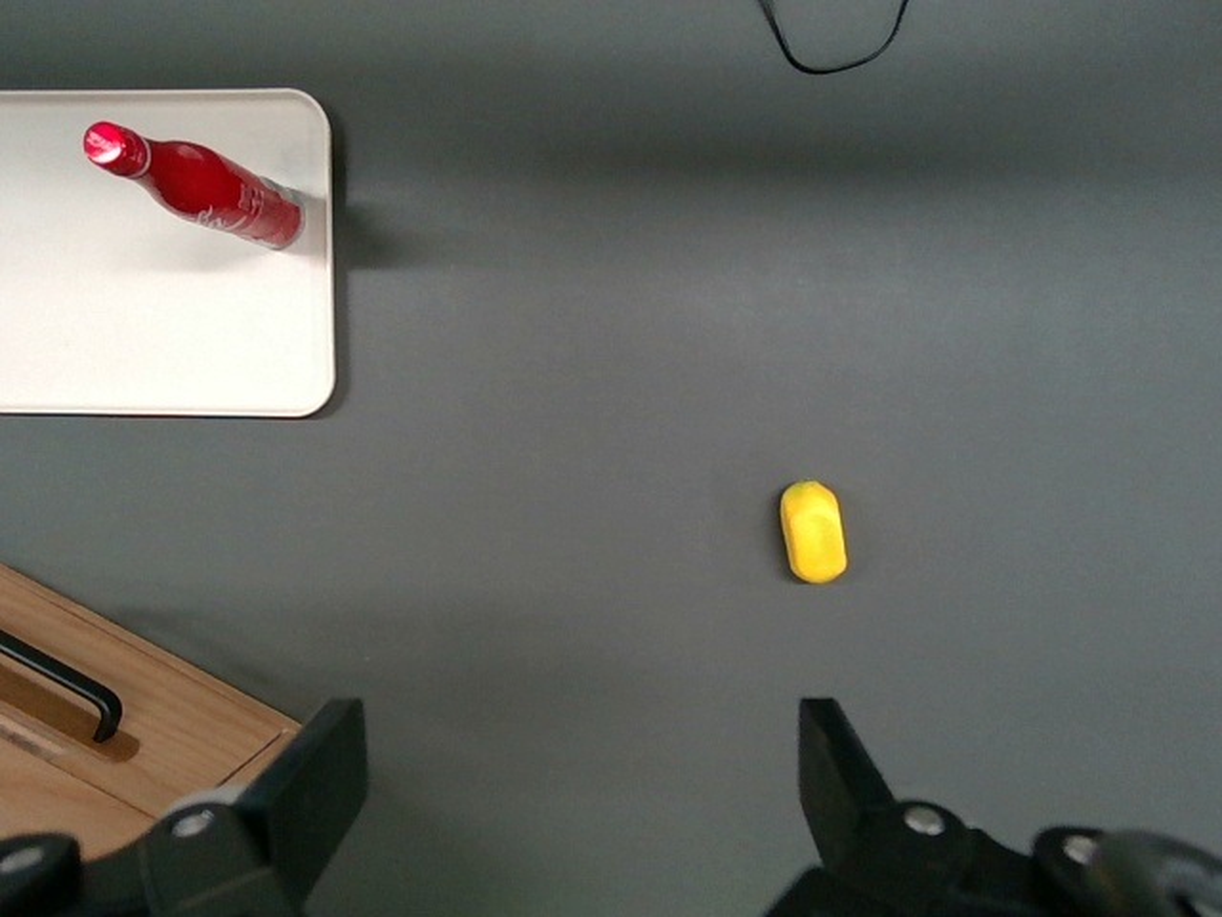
(1) What depth does the camera see the tray at? Answer in centimeters. Answer in a sentence.
Solution: The camera depth at the tray is 62.2 cm.
(2) What width must the gripper clear to close on the coke bottle? Answer in centimeters. Answer in a sentence.
Solution: The coke bottle has a width of 5.0 cm.
(3) If I'm looking through this camera, how far away is the coke bottle? Answer in centimeters. Answer in a sentence.
Solution: From where the picture was taken, the coke bottle is about 48.1 cm away.
